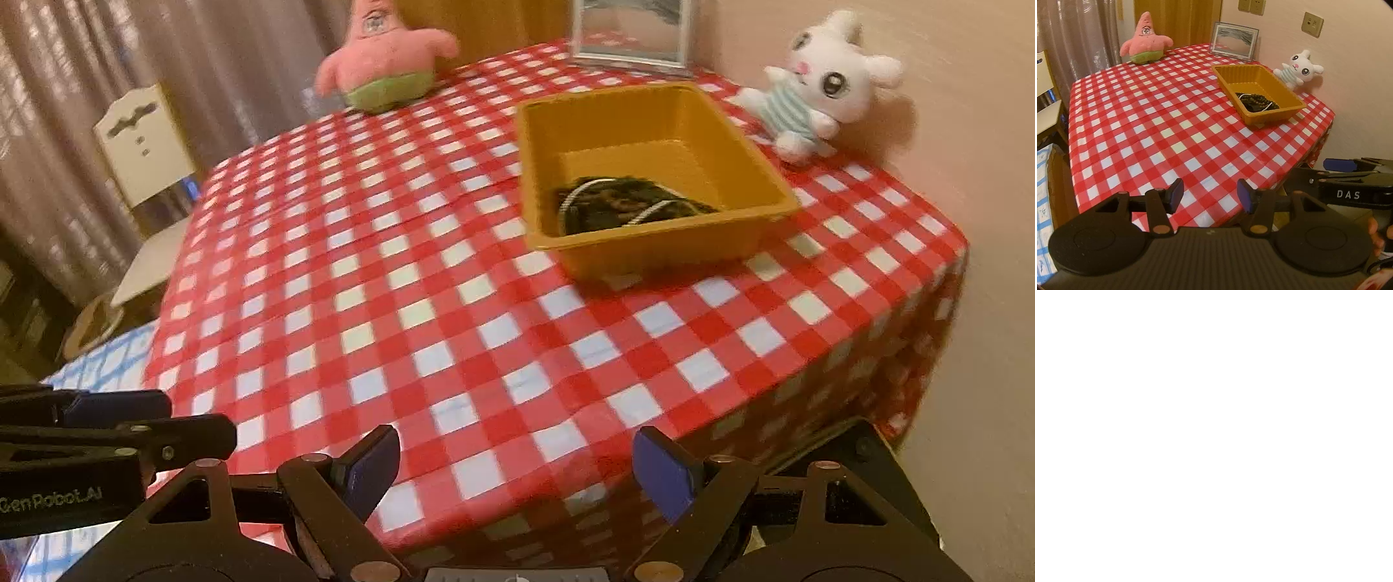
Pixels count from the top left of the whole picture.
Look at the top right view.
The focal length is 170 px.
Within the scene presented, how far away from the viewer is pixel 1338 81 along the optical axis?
46.7cm

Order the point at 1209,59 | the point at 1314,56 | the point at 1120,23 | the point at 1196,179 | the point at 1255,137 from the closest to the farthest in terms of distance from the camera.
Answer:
the point at 1196,179 < the point at 1255,137 < the point at 1314,56 < the point at 1209,59 < the point at 1120,23

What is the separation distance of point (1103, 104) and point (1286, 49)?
0.76 meters

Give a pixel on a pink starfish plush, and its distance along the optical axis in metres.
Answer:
[1145, 42], 0.570 metres

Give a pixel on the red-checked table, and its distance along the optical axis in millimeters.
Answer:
[1170,133], 393 millimeters

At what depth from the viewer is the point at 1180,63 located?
26.22 inches

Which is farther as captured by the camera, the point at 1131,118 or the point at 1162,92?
the point at 1162,92

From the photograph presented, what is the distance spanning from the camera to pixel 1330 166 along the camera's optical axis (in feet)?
0.66

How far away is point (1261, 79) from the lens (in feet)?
1.86

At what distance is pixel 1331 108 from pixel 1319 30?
323 millimetres

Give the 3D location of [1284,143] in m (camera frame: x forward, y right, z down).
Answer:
(0.400, 0.189, 0.005)

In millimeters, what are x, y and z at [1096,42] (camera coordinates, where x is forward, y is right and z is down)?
(1026, -1031, -882)

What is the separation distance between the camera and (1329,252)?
1.46 inches

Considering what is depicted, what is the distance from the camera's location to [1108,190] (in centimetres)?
27.6

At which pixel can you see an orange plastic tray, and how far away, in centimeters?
[1279,114], 41.5 centimeters

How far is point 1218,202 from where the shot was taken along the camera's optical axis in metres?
0.29

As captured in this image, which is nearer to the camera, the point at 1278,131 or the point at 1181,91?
the point at 1278,131

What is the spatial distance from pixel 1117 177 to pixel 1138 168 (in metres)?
0.05

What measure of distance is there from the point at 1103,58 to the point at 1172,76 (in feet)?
3.87

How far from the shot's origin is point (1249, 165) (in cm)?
35.0

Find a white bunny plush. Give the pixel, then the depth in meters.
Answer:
(1299, 68), 0.505 meters
